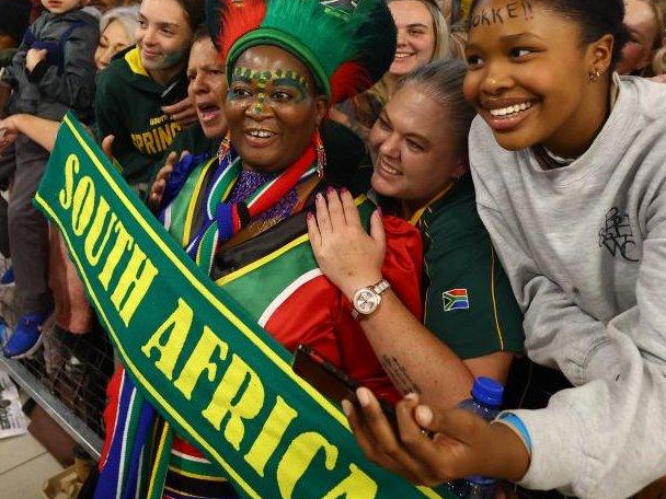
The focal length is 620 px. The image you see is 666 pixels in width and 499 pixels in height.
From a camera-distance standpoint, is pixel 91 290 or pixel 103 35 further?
pixel 103 35

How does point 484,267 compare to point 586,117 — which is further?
point 484,267

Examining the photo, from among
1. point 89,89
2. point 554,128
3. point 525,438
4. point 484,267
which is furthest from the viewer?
point 89,89

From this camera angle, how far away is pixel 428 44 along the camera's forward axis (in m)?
2.18

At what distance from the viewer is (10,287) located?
101 inches

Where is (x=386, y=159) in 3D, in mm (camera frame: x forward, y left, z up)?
(1262, -106, 182)

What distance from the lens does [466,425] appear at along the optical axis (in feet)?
2.17

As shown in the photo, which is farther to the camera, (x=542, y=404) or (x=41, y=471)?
(x=41, y=471)

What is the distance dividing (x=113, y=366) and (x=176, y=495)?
0.94m

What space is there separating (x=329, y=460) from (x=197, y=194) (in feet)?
1.97

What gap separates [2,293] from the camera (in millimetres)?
2652

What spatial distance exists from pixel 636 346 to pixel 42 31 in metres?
2.43

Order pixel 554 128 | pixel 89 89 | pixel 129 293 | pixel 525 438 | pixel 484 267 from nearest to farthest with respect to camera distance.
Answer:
pixel 525 438, pixel 554 128, pixel 484 267, pixel 129 293, pixel 89 89

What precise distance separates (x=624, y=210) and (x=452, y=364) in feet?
1.09

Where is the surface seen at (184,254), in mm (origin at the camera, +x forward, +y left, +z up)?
(1178, 285, -9)

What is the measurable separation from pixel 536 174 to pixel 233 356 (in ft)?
1.94

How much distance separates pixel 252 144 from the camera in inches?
43.8

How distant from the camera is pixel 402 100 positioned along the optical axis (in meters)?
1.26

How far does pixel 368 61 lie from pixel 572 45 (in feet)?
1.38

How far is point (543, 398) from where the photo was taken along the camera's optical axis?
3.82 feet

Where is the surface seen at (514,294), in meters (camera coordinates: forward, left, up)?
(1.05, -0.30, -0.07)

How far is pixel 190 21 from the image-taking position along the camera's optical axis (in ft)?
6.06

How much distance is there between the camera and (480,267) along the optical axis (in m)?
1.07
